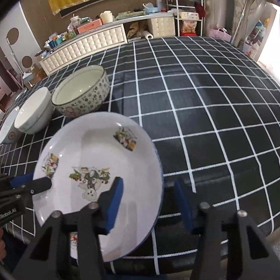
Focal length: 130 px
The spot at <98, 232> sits 6.4 cm from the camera.
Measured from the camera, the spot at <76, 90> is 22.7 cm away.
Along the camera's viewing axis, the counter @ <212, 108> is 18.6 cm out.
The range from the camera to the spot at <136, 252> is 10.8 cm.
